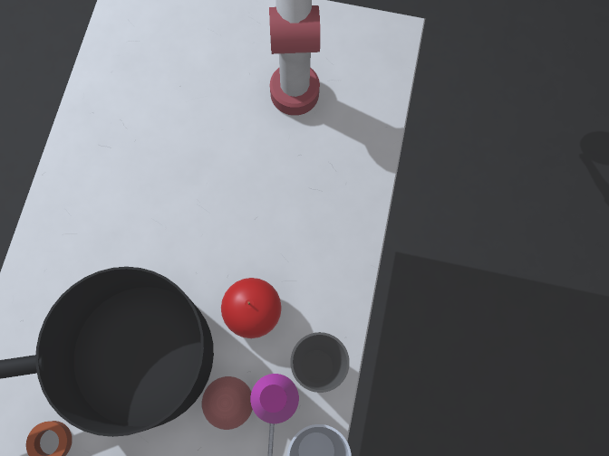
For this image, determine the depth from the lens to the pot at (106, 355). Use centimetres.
About 82.6cm.
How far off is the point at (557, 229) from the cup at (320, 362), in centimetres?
Roughly 126.5cm.
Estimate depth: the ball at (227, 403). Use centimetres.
The ball at (227, 403) sits about 75.2cm away.
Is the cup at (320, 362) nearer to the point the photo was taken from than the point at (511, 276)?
yes
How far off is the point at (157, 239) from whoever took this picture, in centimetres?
I'd estimate 87.6cm.
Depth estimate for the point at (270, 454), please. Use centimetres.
About 79.4cm.
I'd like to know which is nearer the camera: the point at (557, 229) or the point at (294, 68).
The point at (294, 68) is nearer the lens.
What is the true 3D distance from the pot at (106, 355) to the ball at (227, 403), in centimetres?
I get 19.5cm.
